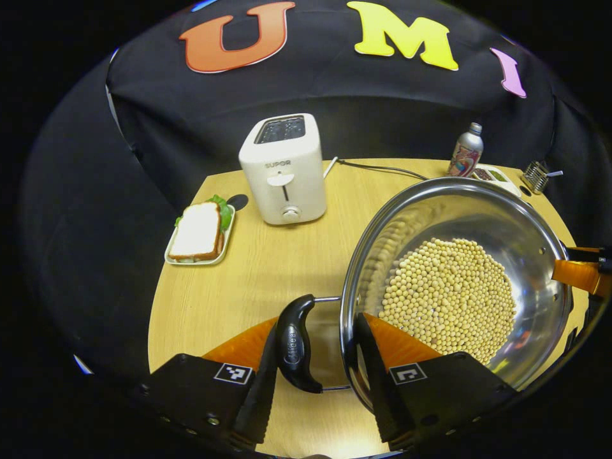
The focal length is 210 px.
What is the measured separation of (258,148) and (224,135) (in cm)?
31.0

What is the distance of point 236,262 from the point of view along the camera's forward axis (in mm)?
317

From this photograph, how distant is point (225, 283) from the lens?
0.294 m

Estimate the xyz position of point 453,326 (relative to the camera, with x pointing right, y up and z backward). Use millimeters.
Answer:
(133, -103, -131)

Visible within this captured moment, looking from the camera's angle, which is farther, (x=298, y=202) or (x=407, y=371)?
(x=298, y=202)

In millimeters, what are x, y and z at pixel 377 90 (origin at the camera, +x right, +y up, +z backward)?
(172, 417, -391)

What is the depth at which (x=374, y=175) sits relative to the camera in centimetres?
43.5

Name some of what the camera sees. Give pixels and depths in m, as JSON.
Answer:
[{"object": "counter", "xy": [278, 268], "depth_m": 0.305}]

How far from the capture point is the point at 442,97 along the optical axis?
374 mm

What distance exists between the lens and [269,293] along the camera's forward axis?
278mm

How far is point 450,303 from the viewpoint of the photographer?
0.145m

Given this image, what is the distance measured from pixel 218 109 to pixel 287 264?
18.86 inches

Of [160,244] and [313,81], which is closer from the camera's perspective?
[313,81]

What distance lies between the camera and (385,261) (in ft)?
0.559

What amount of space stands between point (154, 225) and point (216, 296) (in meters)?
0.420

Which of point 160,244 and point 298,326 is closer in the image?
point 298,326

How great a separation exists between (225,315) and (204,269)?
100mm

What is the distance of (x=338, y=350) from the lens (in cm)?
20.9
